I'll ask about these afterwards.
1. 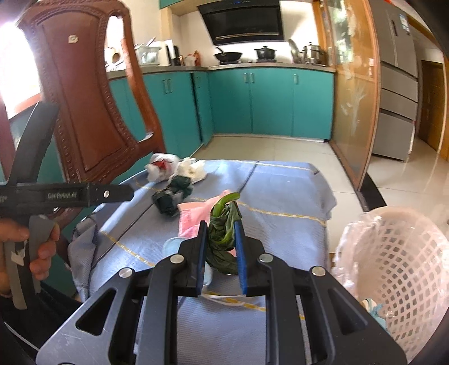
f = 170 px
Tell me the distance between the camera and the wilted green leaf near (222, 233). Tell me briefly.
Looks like 0.124 m.
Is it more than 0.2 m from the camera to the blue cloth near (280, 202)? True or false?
true
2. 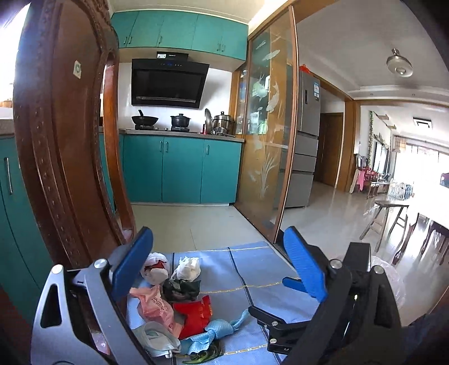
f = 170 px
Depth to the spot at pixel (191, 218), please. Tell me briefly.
Maybe 1.612 m.
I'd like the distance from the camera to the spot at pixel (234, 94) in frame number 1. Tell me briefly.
Depth: 1.578 m.
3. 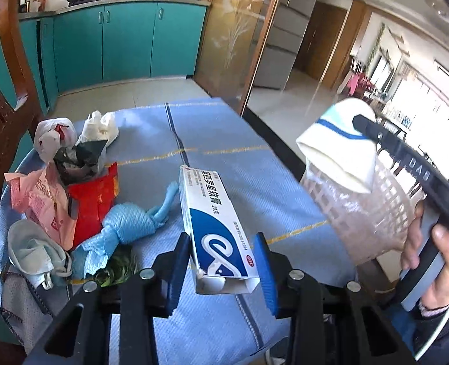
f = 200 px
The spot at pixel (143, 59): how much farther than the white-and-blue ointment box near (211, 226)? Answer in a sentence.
It's 1.177 m deeper.
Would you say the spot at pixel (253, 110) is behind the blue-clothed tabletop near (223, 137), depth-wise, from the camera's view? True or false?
true
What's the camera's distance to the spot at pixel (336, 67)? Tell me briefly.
3.149 m, roughly.
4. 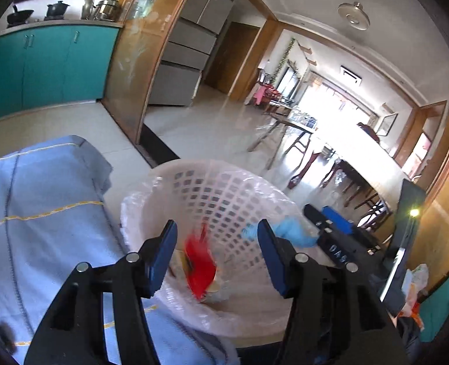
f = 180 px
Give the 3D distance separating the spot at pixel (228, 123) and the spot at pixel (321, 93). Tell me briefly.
About 4.134 m, straight-line.
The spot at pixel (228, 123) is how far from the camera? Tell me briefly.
Estimated at 2.222 m.
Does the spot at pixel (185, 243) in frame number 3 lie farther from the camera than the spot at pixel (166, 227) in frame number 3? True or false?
false
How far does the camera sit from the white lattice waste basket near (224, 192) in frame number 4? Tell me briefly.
Looks like 0.357 m.
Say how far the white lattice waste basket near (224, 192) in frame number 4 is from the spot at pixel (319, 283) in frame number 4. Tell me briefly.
Approximately 0.304 m.
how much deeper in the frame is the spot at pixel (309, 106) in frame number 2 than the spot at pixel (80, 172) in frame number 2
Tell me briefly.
Estimated 1.656 m.
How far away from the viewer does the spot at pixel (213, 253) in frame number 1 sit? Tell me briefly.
0.117 m, roughly.
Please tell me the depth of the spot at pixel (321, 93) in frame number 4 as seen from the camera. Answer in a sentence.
It's 4.394 m away.
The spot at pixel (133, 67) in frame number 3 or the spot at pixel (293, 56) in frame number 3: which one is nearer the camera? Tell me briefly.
Looks like the spot at pixel (133, 67) in frame number 3.
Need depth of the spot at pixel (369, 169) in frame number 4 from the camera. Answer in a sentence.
Its depth is about 1.329 m.
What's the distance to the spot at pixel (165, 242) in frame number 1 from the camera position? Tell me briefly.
Roughly 0.246 m.
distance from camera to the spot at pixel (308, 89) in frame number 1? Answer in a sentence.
I'd say 1.317 m.
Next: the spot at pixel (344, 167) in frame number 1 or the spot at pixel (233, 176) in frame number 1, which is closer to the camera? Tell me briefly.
Looks like the spot at pixel (233, 176) in frame number 1.
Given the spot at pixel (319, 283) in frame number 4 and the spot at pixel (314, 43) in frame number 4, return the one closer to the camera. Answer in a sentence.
That's the spot at pixel (319, 283) in frame number 4.
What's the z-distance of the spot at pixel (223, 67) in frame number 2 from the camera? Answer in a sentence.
The camera is 2.005 m from the spot at pixel (223, 67) in frame number 2.
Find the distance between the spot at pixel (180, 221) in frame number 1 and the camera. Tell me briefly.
0.208 m or so.
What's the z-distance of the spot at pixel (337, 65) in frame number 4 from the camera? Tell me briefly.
Roughly 3.756 m.
